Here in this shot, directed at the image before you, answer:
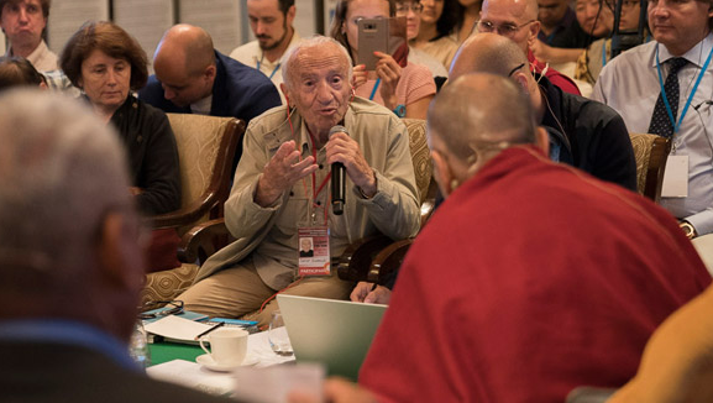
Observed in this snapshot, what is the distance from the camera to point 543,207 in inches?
72.7

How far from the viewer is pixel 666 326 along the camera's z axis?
1347 mm

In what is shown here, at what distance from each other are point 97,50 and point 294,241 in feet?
4.24

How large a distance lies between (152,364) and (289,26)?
3.56 meters

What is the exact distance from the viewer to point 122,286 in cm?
99

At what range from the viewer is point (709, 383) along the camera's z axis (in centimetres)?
131

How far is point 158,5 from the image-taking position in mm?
6849

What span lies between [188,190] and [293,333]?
6.98 ft

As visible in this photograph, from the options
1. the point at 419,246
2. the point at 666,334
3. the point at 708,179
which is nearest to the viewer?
the point at 666,334

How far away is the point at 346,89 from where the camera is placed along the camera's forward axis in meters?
3.54

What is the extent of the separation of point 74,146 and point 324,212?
2621 mm

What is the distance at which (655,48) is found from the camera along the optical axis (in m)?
4.35

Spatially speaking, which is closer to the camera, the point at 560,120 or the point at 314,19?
the point at 560,120

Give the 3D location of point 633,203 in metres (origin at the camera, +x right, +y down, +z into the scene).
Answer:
(0.52, 0.00, 1.95)

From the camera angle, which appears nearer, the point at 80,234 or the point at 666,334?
the point at 80,234

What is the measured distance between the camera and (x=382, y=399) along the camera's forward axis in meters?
1.86

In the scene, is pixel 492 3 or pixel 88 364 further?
pixel 492 3

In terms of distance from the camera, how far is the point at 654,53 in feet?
14.2

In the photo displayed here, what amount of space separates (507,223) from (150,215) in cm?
245

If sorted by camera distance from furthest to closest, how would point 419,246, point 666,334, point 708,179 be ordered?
point 708,179 > point 419,246 > point 666,334

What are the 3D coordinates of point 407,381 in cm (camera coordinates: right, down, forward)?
(9, 32, 185)

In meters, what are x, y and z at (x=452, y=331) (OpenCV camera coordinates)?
(0.17, 0.23, 1.81)

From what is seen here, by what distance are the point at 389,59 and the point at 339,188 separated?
138 centimetres
